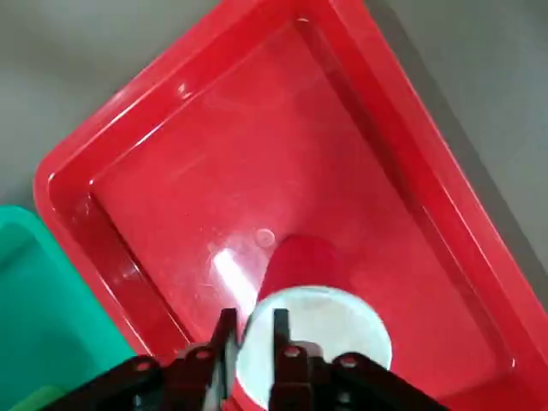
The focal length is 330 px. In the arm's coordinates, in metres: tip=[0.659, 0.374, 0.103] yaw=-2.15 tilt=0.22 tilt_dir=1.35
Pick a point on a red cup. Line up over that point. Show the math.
Red cup: pixel (304, 300)
Spot straight below the gripper: (256, 323)
Offset right in the picture ≈ 0.023 m
Offset up in the picture ≈ 0.015 m
Picture right, in the arm's axes = (cos(yaw), sin(yaw)) = (cos(-2.15), sin(-2.15)) = (-0.547, -0.837)
Picture up, in the arm's axes = (-sin(yaw), cos(yaw)) = (0.837, -0.547)
Move = offset right · picture right + offset up · picture up = 0.023 · (-0.547, -0.837) + 0.015 · (0.837, -0.547) = (0.000, -0.027) m
New position = tip + move = (0.659, 0.374) + (0.000, -0.027) = (0.659, 0.347) m
Length of the move = √(0.000² + (-0.027)²) = 0.027 m
Lined up before moving (within 0.02 m)? 0.027 ≥ 0.02, so no
